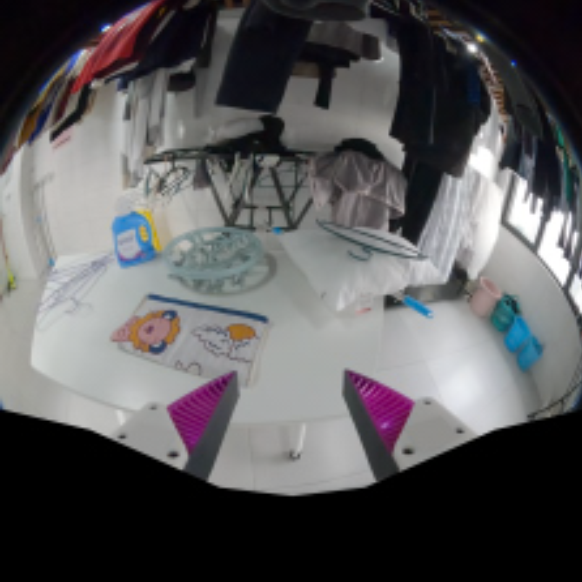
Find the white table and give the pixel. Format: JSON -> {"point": [340, 351]}
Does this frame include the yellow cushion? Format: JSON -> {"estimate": false}
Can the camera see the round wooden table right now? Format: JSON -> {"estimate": false}
